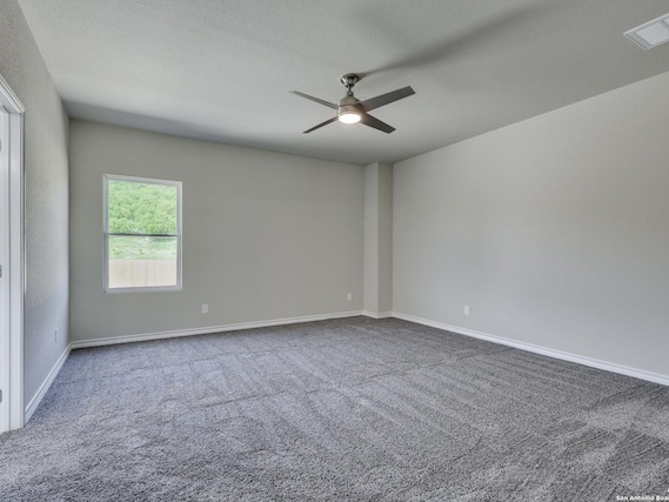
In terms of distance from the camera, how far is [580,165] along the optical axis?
150 inches

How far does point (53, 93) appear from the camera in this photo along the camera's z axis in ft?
11.3

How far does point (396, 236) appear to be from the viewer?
6.37m

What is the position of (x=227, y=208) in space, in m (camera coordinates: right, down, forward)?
(-1.59, -0.63, 5.35)

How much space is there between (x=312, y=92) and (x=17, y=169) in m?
2.46

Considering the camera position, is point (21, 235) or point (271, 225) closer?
point (21, 235)

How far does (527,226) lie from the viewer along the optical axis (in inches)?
171

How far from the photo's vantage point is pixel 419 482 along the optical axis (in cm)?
188

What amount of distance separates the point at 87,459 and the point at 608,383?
409cm

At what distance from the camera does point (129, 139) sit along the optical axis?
185 inches

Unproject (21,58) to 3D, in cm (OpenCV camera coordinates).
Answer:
(-212, -131, 247)

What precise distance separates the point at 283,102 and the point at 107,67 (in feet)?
5.25

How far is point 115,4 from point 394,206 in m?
4.84

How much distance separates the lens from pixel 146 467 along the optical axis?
2028 mm

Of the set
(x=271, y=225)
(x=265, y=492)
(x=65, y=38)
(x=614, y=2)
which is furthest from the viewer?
(x=271, y=225)

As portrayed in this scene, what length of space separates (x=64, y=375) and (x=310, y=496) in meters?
2.97

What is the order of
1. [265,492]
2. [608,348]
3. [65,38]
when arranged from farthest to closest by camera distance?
[608,348] → [65,38] → [265,492]

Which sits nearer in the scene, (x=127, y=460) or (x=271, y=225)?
(x=127, y=460)

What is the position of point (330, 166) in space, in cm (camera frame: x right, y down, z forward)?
(-6, -149, 631)

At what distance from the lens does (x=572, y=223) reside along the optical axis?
3.90m

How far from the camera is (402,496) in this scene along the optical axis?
1.77 meters

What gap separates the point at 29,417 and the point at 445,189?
525cm
